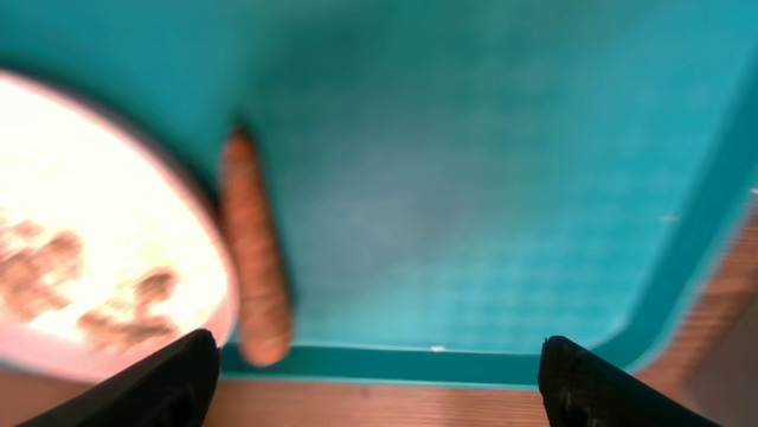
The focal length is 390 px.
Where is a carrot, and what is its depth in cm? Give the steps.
Position in the image: (264, 297)
Opposite edges: (231, 251), (276, 244)
Size in pixels = sqrt((276 - 231)**2 + (251 - 244)**2) = 46 px
Real size ~ 2.0 cm
Depth = focal length * real size / size in pixels = 390 * 2.0 / 46 = 17.0 cm
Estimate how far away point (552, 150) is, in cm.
15.8
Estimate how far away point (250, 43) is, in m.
0.141
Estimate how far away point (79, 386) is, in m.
0.277
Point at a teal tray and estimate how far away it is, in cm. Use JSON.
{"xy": [509, 144], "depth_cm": 15.7}
